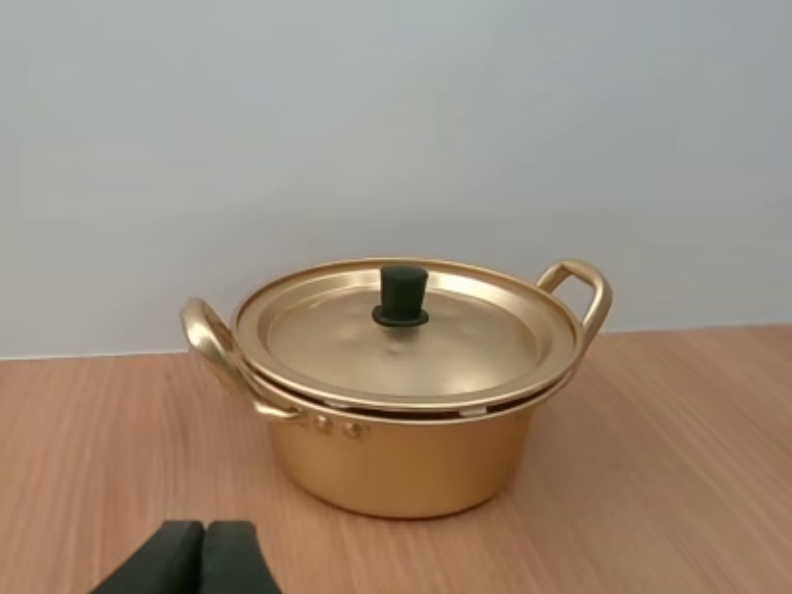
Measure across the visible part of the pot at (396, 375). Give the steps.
Actual size ≈ 12.1 cm
Edge pixels: (396, 260), (396, 516)
Apparent size = 516 - 260 = 256 px
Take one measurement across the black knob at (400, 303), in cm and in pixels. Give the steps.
Actual size ≈ 2.9 cm
Edge pixels: (400, 266), (400, 325)
Apparent size = 325 - 266 = 59 px
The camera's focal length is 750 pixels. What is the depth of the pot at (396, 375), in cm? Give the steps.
Distance from the camera = focal length × actual size / apparent size = 750 × 12.1 / 256 = 35.4 cm
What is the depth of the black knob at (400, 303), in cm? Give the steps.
Distance from the camera = focal length × actual size / apparent size = 750 × 2.9 / 59 = 36.9 cm
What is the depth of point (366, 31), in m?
0.42
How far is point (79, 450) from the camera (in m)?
0.40
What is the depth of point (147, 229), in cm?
46.5
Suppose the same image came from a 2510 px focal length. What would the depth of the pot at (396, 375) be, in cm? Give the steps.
Distance from the camera = focal length × actual size / apparent size = 2510 × 12.1 / 256 = 118.6 cm
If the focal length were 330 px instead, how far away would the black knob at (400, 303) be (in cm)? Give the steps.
Distance from the camera = focal length × actual size / apparent size = 330 × 2.9 / 59 = 16.2 cm
